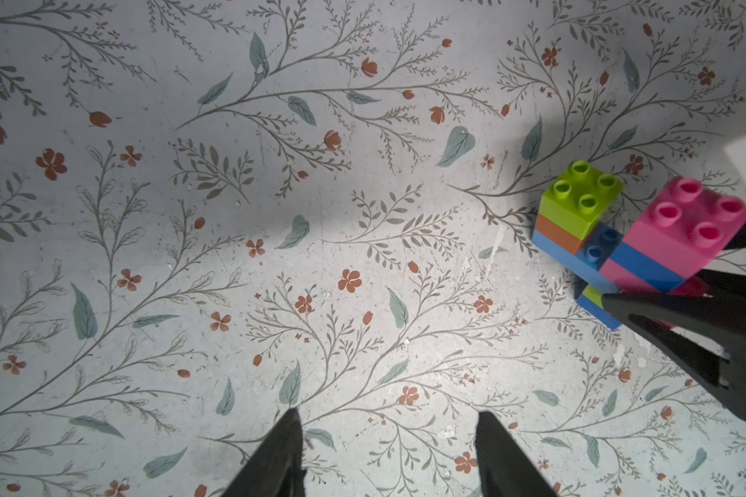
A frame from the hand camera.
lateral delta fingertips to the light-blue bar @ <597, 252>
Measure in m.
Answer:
0.128 m to the right
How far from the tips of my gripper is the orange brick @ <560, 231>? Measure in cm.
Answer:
about 15.7 cm
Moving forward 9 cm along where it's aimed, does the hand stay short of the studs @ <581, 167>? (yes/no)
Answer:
yes
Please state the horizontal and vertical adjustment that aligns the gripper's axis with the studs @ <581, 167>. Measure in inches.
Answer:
4.3 in to the right, 2.2 in up
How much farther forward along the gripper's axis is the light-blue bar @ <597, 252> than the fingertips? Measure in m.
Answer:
about 0.108 m
